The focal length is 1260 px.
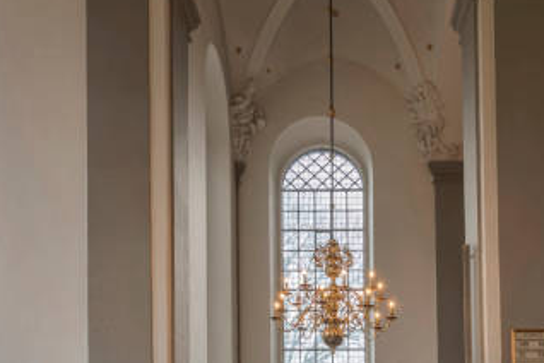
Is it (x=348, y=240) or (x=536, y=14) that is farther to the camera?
(x=348, y=240)

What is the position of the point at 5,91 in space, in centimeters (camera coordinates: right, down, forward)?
(-288, -97, 1391)

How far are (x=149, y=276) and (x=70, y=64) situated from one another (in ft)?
9.24

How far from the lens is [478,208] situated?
13.0 m

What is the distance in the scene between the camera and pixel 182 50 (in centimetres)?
1383

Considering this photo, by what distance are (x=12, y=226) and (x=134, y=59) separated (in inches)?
92.6

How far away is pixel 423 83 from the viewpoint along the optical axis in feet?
65.6

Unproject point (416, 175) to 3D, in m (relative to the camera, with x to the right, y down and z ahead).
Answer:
(2.38, -0.10, 20.75)

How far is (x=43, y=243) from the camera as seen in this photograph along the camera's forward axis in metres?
13.5

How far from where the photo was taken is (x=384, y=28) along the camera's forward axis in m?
20.3

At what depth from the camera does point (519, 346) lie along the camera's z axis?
40.1 ft

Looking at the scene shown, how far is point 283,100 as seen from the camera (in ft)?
69.3

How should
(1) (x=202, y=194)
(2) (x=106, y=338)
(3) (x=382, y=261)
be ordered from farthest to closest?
(3) (x=382, y=261) > (1) (x=202, y=194) > (2) (x=106, y=338)

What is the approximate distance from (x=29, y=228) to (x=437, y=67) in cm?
828

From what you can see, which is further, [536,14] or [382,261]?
[382,261]

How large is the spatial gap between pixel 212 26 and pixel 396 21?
300cm

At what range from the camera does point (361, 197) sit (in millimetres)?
21383

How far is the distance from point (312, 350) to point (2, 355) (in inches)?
324

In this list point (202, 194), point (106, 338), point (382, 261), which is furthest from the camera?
point (382, 261)

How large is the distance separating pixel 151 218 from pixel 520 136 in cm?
380

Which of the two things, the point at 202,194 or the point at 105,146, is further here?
the point at 202,194

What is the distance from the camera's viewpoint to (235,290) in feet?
66.4

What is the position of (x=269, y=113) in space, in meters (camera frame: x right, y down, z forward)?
(-0.04, -1.12, 21.08)
